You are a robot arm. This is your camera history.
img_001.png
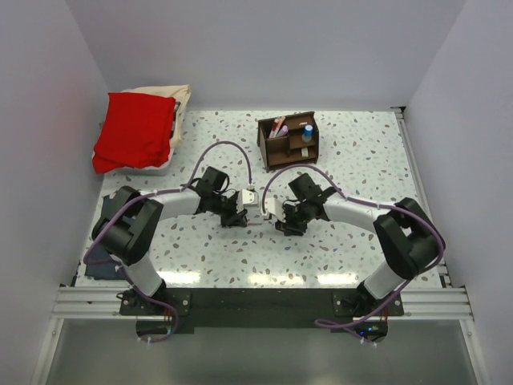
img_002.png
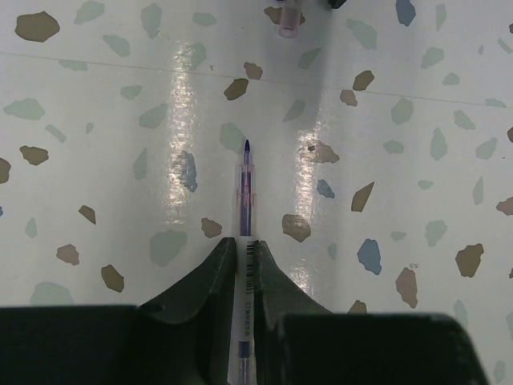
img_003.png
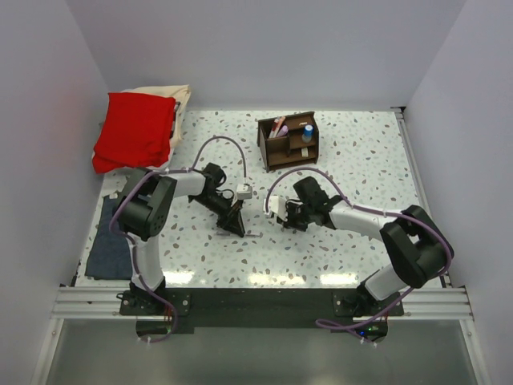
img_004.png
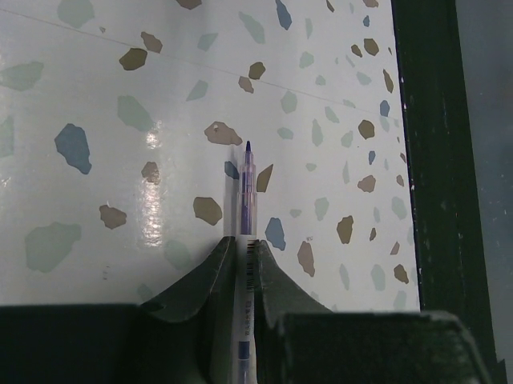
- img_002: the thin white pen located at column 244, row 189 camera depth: 0.155 m
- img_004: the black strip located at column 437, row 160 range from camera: 0.278 m
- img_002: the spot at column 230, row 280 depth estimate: 0.120 m
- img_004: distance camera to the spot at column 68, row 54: 0.123 m
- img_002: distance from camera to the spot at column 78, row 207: 0.145 m
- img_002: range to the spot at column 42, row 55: 0.146 m
